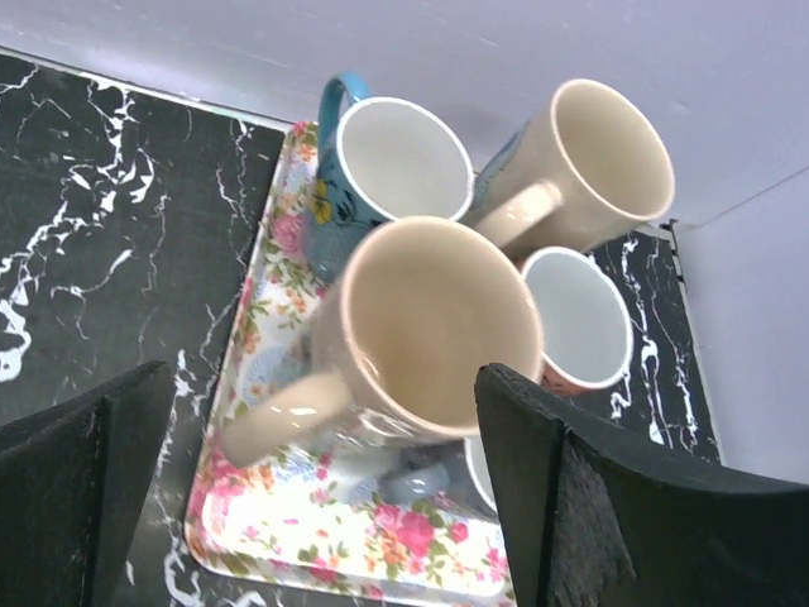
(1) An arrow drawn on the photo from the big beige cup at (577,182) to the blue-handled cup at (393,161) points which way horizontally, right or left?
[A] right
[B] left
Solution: [B] left
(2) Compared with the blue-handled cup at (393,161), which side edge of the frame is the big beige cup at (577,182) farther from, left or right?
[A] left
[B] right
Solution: [A] left
